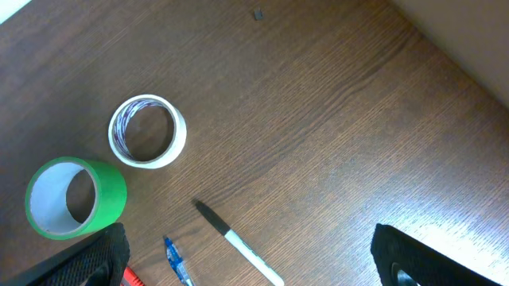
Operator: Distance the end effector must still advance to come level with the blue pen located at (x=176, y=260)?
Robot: 14 cm
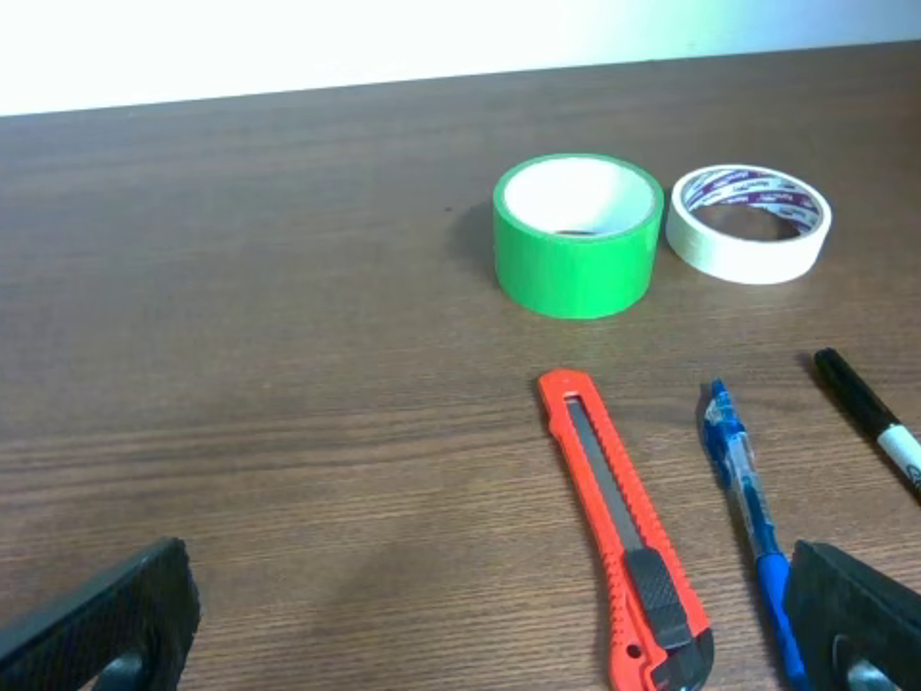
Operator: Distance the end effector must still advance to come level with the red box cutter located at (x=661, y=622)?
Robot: 8 cm
